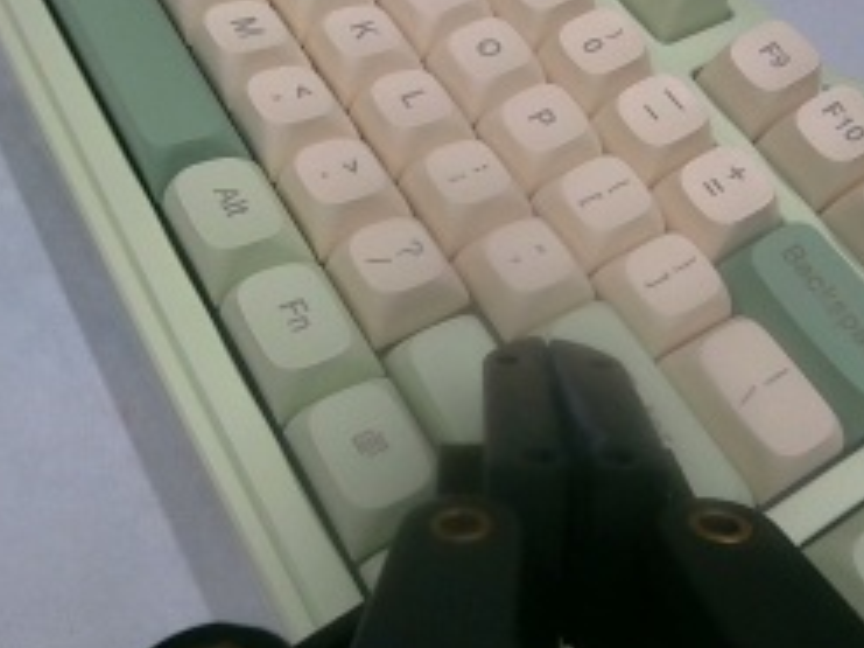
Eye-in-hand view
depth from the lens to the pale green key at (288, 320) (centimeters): 11
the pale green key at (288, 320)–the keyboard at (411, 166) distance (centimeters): 4
